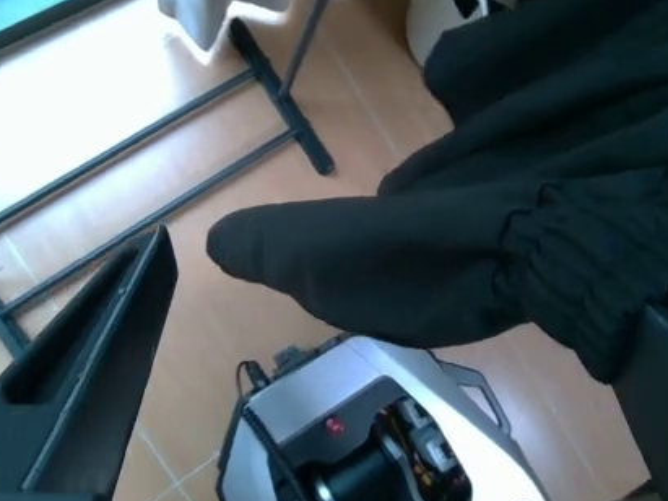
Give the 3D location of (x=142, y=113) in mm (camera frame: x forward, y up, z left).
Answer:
(1149, 297, 413)

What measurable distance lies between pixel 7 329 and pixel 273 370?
529 mm

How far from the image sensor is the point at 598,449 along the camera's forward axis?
52.26 inches

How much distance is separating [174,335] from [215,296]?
0.117 meters

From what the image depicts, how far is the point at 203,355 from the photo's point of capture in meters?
1.122

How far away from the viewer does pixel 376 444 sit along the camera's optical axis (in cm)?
100.0

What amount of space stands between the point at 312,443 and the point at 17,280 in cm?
67.2

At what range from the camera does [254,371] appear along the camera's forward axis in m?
0.936

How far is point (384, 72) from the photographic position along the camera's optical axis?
1.289 meters

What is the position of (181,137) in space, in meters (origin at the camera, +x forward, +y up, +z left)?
(1.163, 0.247, 0.332)

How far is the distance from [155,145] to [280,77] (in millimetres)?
326

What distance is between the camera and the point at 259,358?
1.149 m

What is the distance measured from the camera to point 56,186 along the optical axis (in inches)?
42.65

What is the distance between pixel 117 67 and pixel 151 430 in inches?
30.42

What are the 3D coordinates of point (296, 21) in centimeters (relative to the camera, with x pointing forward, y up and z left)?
(126.3, 54.0, 8.7)

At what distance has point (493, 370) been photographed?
1283 mm

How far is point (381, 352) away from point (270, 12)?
825mm

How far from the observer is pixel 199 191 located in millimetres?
1149
